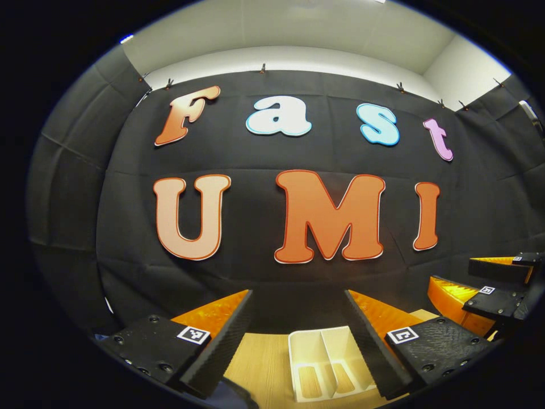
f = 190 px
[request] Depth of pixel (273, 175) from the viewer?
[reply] 58 centimetres
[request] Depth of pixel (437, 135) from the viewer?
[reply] 56 centimetres
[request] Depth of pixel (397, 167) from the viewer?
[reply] 56 centimetres
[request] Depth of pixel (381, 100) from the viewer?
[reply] 59 centimetres
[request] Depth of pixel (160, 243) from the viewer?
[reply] 60 centimetres
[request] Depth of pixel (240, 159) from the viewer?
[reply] 59 centimetres
